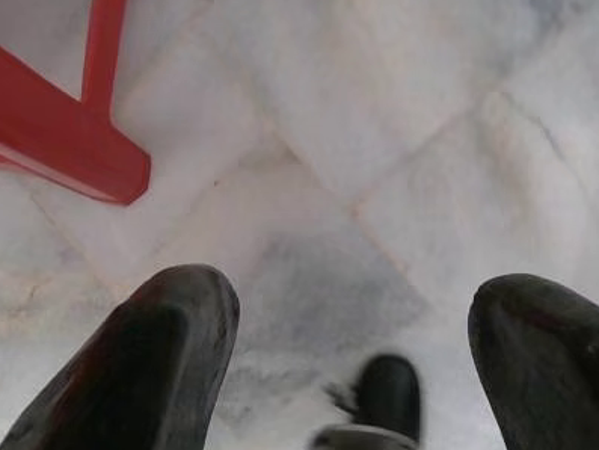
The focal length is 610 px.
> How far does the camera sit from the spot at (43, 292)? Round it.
Around 68 cm.
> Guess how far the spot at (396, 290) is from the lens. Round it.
Maybe 63 cm.
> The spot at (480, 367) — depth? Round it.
About 10 cm.
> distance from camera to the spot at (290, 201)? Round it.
I'd estimate 65 cm.
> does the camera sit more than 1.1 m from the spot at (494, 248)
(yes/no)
No.
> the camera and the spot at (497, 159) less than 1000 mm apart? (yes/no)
Yes.
